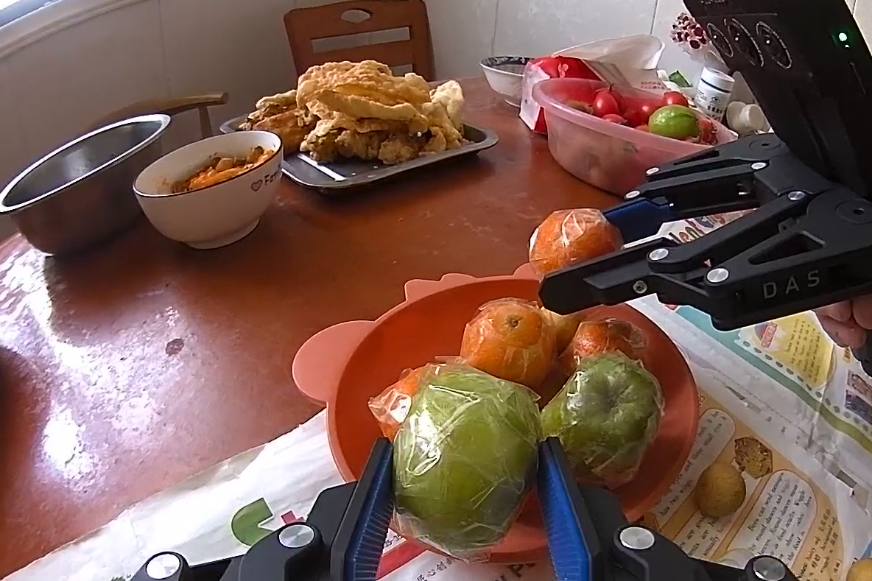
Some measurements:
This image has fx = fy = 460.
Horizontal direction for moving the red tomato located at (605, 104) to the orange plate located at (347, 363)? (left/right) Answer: left
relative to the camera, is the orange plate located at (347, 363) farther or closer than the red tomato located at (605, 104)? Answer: closer
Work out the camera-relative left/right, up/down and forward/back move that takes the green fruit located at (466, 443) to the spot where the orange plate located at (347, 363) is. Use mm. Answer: 47 millimeters to the left, 15 millimeters up, 76 millimeters forward
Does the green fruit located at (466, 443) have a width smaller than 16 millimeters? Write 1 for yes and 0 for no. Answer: 0
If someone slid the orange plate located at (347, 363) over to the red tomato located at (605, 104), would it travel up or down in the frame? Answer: up
